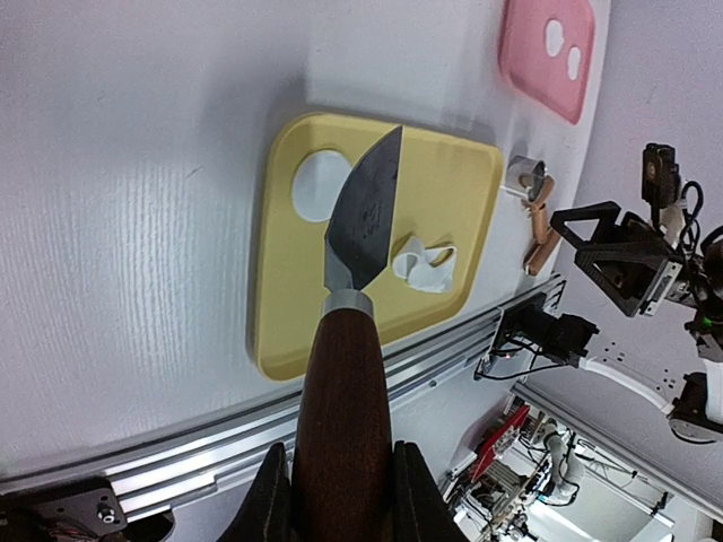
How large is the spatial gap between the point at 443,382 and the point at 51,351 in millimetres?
496

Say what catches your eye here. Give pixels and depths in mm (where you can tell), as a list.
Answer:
- wooden rolling pin (539, 226): 569 mm
- yellow board (288, 317): 311 mm
- pink tray (531, 79): 421 mm
- irregular dough scrap (424, 263): 395 mm
- metal ring cutter (525, 176)
- metal scraper (364, 216): 176 mm

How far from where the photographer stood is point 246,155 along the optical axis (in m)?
0.234

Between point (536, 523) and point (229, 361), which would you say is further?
point (536, 523)

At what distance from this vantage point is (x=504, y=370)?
2.436ft

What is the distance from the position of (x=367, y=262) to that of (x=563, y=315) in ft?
1.972

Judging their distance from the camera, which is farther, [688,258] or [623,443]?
[623,443]

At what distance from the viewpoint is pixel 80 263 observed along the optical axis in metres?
0.186

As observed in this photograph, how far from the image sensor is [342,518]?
72mm

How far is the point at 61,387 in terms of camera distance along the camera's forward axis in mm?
199

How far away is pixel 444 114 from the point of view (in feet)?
1.120

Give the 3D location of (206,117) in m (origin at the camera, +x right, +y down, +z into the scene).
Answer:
(-0.086, -0.087, 0.206)

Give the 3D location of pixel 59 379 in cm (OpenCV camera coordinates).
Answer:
(-19.4, 7.7, 19.6)

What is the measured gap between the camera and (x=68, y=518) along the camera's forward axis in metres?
0.211

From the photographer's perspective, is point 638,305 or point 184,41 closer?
point 184,41

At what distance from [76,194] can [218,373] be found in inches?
6.92

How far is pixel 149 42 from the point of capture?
16.4cm

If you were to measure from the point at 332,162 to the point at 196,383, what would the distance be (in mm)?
200
